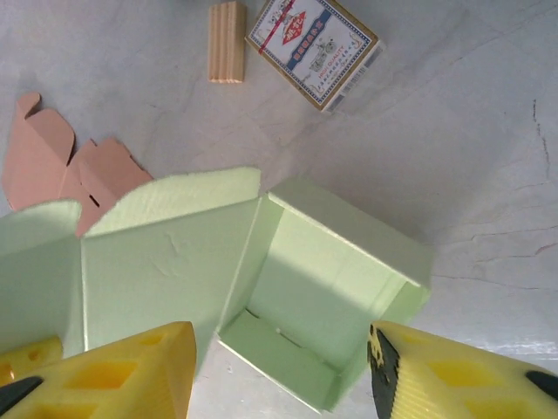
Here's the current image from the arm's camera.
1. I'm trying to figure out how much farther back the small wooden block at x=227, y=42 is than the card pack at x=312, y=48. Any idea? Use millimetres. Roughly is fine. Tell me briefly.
I'd say 39 mm.
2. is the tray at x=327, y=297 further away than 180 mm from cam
yes
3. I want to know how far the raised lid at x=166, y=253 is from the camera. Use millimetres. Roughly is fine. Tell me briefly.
I'd estimate 174 mm.
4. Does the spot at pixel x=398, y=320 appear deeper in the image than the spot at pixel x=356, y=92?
no
